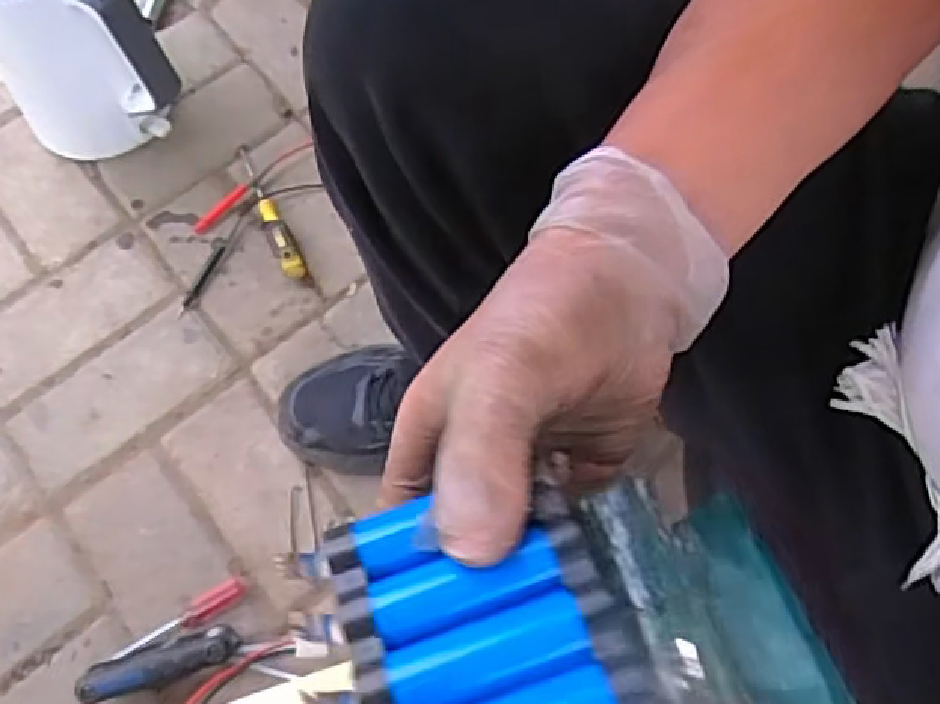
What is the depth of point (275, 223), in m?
0.831
